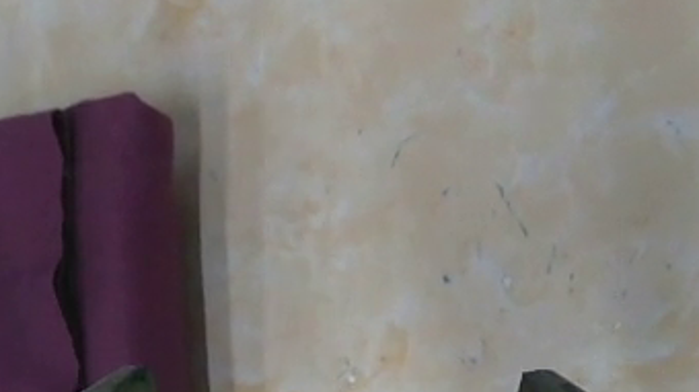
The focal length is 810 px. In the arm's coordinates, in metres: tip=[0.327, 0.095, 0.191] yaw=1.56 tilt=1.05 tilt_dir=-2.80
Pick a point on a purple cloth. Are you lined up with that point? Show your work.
Purple cloth: at (35, 269)
Going straight down, the gripper lands at: (587, 349)
Gap right in the picture ≈ -0.227 m
Gap up in the picture ≈ 0.033 m
Picture right, in the arm's axes = (cos(yaw), sin(yaw)) = (cos(1.56), sin(1.56)) = (0.011, 1.000)
Picture up, in the arm's axes = (-sin(yaw), cos(yaw)) = (-1.000, 0.011)
Move = gap right × picture right + gap up × picture up = -0.227 × (0.011, 1.000) + 0.033 × (-1.000, 0.011) = (-0.035, -0.227) m
Goal = tip + move = (0.327, 0.095) + (-0.035, -0.227) = (0.292, -0.132) m
Length of the move = √((-0.035)² + (-0.227)²) = 0.230 m
Lined up (within 0.02 m)? 0.230 ≥ 0.02, so no
